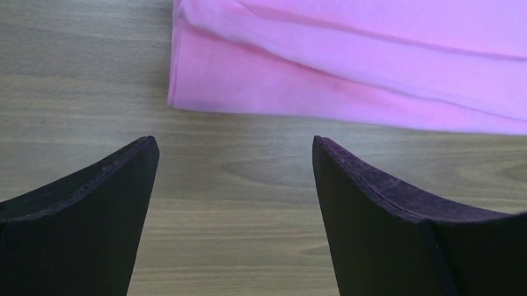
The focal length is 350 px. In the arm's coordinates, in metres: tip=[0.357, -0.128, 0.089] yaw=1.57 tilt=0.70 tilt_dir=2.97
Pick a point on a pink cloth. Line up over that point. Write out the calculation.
Pink cloth: at (367, 6)
Where the gripper would land: (223, 108)
Offset right in the image ~ 0.091 m
Offset up in the image ~ 0.063 m
Image right, in the arm's axes = (cos(yaw), sin(yaw)) = (cos(1.57), sin(1.57)) = (0.001, 1.000)
Image up, in the arm's axes = (-sin(yaw), cos(yaw)) = (-1.000, 0.001)
Move = offset right * image right + offset up * image up = 0.091 * (0.001, 1.000) + 0.063 * (-1.000, 0.001) = (-0.063, 0.091) m
New position = tip + move = (0.357, -0.128) + (-0.063, 0.091) = (0.294, -0.037) m
Length of the move = sqrt((-0.063)**2 + 0.091**2) = 0.111 m
Lined up to begin with (within 0.02 m)? 0.111 >= 0.02, so no
